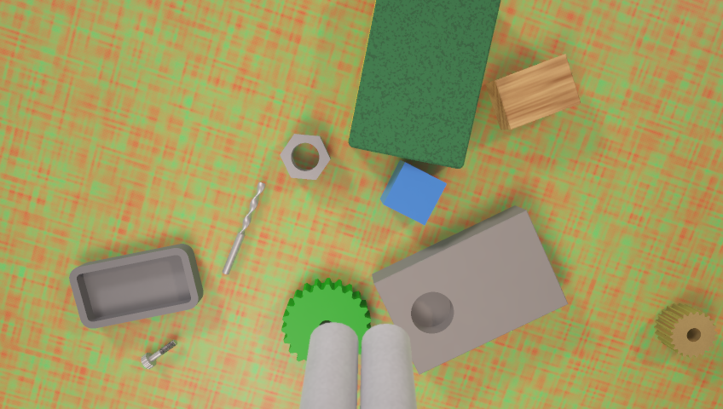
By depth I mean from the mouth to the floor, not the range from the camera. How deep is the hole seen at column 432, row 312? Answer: Around 0.01 meters
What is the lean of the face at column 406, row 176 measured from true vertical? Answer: Around 90°
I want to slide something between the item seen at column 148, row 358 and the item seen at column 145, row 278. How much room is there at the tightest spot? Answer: Around 0.02 meters
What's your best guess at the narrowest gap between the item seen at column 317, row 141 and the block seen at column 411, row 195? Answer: Around 0.04 meters
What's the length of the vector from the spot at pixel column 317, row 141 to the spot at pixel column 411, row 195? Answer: Around 0.06 meters
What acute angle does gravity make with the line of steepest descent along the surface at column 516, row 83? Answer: Around 90°
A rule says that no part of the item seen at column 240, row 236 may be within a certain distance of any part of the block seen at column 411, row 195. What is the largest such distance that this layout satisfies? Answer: Around 0.07 meters
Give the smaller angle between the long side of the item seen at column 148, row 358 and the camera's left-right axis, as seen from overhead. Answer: Around 35°
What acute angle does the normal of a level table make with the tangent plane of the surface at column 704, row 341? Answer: Around 89°
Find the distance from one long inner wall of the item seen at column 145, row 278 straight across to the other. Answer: Around 0.03 meters
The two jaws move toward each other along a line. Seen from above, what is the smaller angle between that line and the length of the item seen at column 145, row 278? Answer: Around 12°
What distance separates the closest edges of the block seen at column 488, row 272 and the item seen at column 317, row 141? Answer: Around 0.07 meters
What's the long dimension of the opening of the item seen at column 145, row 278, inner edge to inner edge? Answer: Around 0.06 meters
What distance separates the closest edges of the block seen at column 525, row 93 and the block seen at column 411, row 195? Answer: Around 0.05 meters
